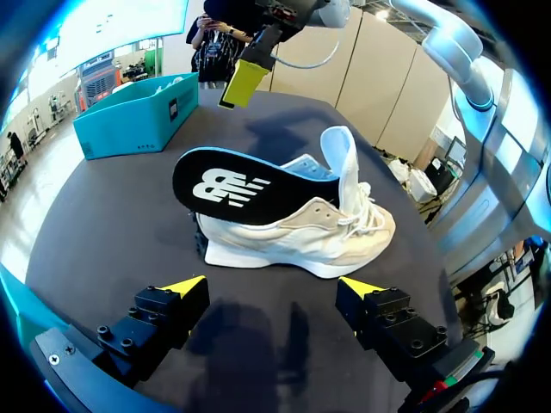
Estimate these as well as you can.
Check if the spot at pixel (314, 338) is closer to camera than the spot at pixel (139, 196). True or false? True.
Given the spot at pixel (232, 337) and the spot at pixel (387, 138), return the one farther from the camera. spot at pixel (387, 138)
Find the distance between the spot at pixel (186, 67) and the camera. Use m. 1.515
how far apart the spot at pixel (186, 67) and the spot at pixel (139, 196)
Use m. 2.282
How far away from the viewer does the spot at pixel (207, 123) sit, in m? 0.472
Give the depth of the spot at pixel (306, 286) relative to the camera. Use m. 0.218
